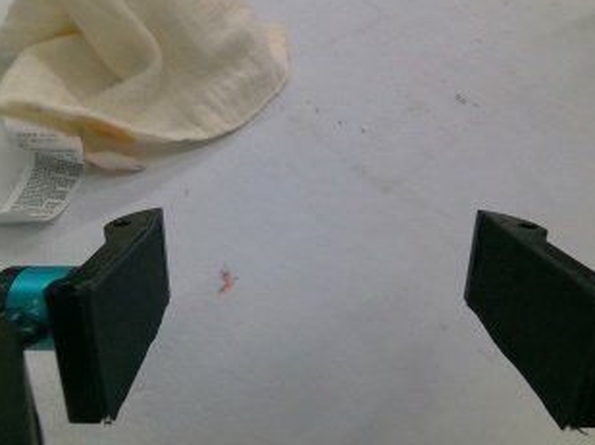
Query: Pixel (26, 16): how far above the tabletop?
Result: approximately 4.4 centimeters
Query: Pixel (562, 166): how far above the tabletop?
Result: approximately 0.0 centimeters
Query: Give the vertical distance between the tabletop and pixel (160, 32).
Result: approximately 4.2 centimeters
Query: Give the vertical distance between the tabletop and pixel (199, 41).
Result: approximately 3.6 centimeters
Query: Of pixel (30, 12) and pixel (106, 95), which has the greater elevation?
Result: pixel (30, 12)
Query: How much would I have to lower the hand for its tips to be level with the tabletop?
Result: approximately 5.8 centimeters
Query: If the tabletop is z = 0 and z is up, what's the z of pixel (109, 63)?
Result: approximately 2.7 centimeters
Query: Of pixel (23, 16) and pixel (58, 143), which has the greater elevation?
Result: pixel (23, 16)
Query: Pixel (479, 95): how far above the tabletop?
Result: approximately 0.0 centimeters
